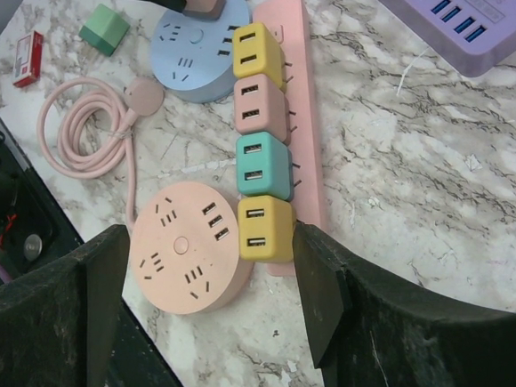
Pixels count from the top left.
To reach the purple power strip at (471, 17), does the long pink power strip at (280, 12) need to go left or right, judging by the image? right
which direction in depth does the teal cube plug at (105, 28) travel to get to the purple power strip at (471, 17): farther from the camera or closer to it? closer
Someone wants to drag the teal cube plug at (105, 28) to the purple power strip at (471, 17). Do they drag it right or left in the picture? right
